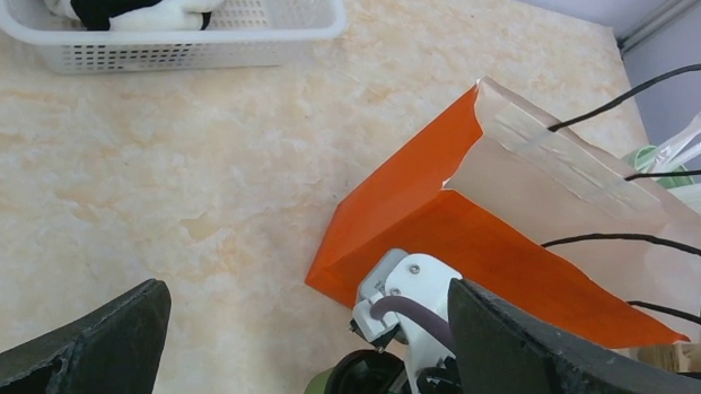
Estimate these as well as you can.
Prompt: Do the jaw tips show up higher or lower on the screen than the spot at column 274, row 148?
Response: Lower.

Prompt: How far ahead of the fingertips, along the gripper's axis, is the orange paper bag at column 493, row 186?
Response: ~227 millimeters.

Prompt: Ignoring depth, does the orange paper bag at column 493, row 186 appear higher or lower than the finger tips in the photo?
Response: Higher.

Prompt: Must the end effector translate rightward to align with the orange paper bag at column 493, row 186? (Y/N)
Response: Y.

